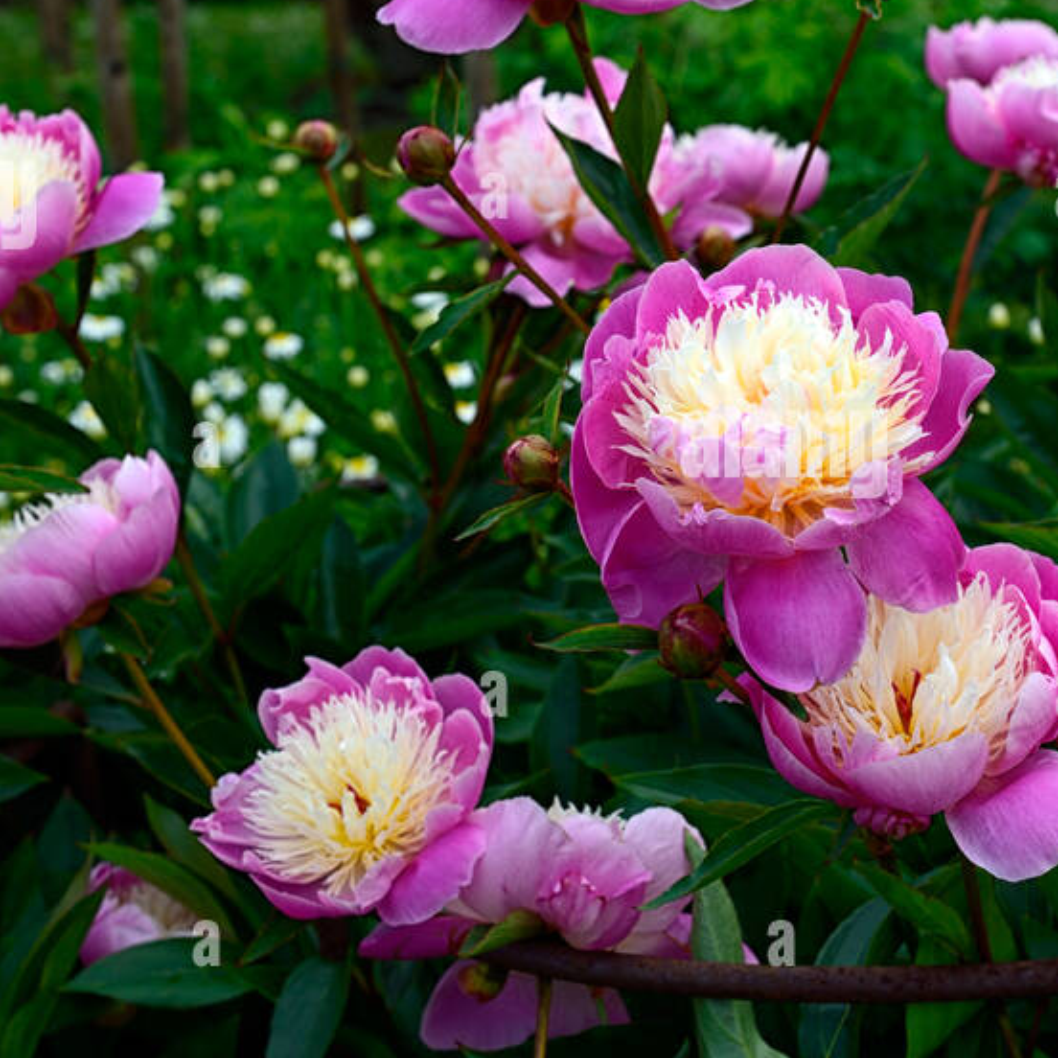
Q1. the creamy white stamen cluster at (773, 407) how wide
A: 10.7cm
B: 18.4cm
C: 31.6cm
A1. A

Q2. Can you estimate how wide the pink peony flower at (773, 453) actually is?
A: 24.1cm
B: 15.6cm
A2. B

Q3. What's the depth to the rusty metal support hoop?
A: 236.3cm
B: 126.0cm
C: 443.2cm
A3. B

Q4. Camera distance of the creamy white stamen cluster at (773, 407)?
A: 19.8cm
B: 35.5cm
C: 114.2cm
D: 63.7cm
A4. C

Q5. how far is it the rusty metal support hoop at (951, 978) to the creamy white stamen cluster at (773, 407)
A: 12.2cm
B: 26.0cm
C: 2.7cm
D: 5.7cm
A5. B

